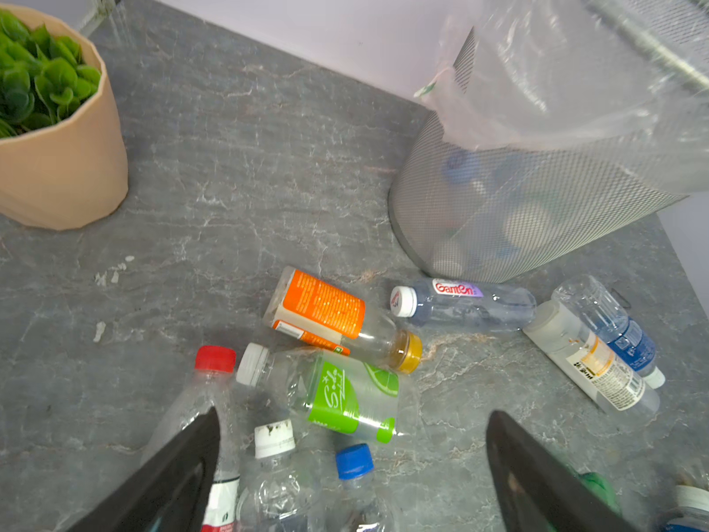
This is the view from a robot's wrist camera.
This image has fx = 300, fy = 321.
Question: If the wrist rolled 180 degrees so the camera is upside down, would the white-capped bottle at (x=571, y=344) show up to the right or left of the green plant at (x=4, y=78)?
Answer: left

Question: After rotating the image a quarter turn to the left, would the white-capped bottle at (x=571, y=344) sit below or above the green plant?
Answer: above

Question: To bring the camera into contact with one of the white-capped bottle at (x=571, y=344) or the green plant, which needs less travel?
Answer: the green plant

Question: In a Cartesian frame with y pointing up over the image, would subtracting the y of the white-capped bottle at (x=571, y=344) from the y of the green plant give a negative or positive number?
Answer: positive

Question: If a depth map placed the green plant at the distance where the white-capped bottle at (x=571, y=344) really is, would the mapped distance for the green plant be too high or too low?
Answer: too high

